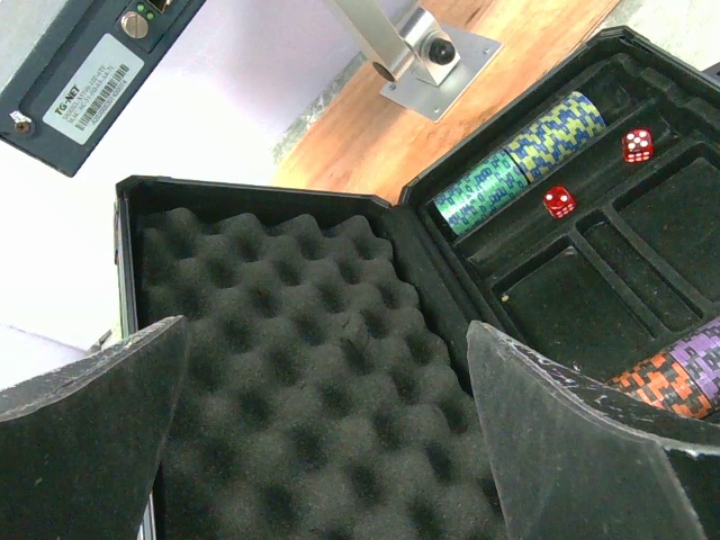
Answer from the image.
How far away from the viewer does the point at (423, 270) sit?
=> about 36.7 centimeters
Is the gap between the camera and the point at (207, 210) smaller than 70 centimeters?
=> yep
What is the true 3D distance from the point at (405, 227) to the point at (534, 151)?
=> about 11.4 centimeters
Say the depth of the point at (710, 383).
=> about 25.8 centimeters
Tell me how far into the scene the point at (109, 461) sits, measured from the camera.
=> about 9.9 centimeters
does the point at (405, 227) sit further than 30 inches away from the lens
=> nope
